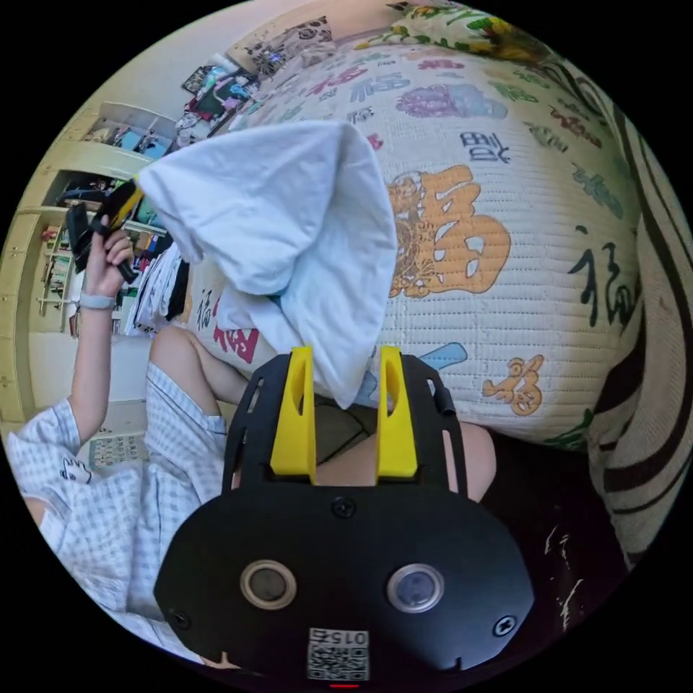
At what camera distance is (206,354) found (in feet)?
1.33

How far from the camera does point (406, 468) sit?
2.29 inches

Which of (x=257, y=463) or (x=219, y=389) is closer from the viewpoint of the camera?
(x=257, y=463)

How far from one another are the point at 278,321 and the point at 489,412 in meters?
0.24

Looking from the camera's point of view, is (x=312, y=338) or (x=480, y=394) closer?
(x=480, y=394)

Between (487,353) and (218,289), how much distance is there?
427mm

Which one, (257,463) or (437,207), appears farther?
(437,207)

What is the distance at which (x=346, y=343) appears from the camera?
18.8 centimetres

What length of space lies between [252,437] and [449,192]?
24.5 cm

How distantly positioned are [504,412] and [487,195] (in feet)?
0.65

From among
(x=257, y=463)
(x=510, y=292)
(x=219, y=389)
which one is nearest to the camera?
(x=257, y=463)

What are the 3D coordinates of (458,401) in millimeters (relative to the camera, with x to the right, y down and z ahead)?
(92, 42, 152)

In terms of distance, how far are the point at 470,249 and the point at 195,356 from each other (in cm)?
53.4

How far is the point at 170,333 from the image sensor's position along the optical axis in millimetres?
376

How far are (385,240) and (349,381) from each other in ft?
0.44

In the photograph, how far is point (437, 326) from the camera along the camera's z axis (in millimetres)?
156

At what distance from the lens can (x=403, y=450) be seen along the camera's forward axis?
0.06 m

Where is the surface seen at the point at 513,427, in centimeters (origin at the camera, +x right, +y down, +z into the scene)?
(14.7, 6.7, 13.6)

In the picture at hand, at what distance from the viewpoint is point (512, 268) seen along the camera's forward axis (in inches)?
4.94

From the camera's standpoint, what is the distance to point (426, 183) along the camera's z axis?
0.513 ft

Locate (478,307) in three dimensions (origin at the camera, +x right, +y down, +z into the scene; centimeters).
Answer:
(10.5, -3.6, 14.0)

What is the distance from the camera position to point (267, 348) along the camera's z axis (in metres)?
0.26

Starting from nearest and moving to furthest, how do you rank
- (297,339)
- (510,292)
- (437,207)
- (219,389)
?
(510,292), (437,207), (297,339), (219,389)
